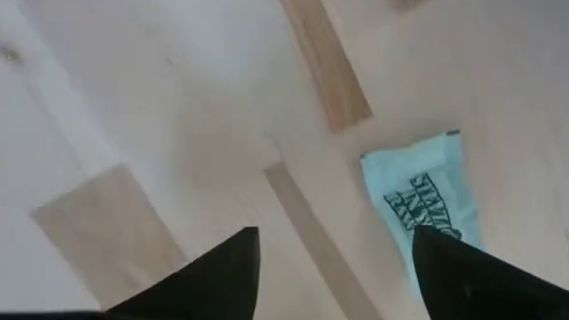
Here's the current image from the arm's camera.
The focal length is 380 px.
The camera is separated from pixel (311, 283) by 13.9 centimetres.
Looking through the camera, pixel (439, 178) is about 12.3 centimetres away.
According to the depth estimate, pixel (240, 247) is 8.8 centimetres from the camera.
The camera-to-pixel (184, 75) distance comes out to 12.3 centimetres.
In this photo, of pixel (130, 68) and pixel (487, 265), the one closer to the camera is pixel (487, 265).
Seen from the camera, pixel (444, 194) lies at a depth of 12.4 centimetres.
